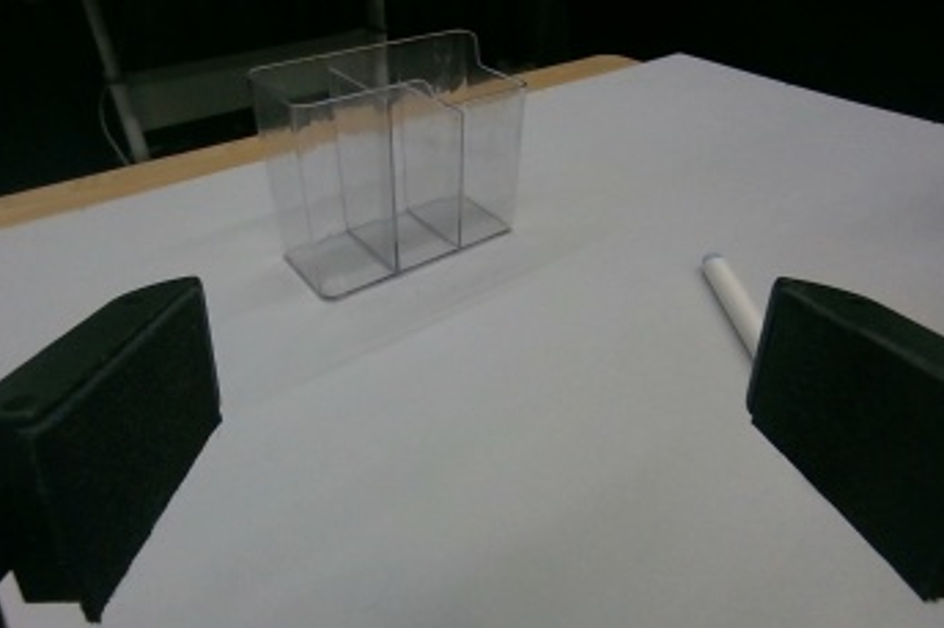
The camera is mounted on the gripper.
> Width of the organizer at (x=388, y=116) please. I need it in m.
0.133 m
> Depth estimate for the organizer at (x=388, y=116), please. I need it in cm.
26.8 cm
